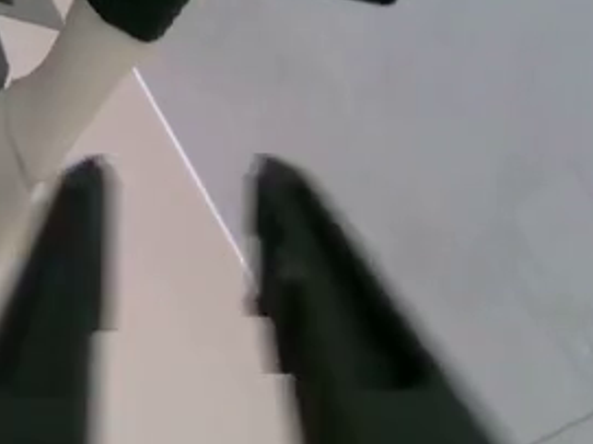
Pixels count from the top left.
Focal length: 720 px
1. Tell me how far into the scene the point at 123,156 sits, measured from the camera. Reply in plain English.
621 mm from the camera.
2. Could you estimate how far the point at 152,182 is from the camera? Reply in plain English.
621 mm or so.
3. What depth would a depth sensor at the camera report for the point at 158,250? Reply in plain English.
I'd say 570 mm.
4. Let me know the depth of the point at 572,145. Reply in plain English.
Depth: 533 mm.
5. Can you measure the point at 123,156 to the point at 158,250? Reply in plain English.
Approximately 105 mm.
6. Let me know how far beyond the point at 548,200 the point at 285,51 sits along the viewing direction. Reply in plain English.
Approximately 184 mm.
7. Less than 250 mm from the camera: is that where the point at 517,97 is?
No
